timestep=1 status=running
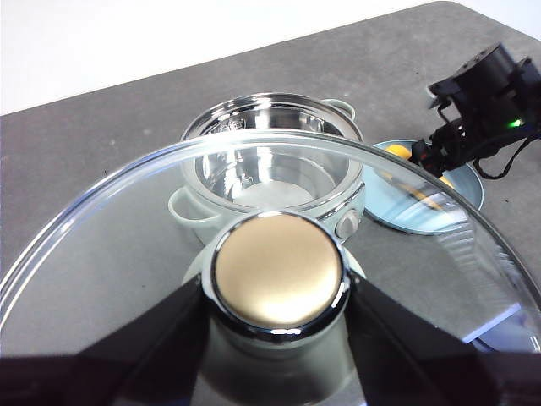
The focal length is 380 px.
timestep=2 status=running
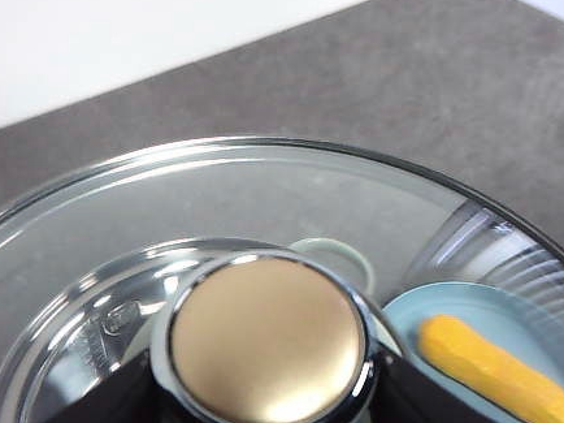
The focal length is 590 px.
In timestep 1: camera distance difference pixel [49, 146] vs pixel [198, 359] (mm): 600
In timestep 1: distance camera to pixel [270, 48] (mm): 945
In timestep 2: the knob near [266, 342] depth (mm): 100
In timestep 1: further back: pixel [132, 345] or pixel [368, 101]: pixel [368, 101]
